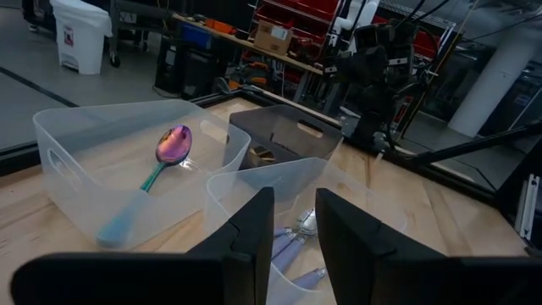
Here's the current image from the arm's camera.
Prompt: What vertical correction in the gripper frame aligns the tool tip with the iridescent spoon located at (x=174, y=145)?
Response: down by 0.060 m

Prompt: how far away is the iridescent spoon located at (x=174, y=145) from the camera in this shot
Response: 0.375 m

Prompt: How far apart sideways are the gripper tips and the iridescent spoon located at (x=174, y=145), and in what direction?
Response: left by 0.147 m

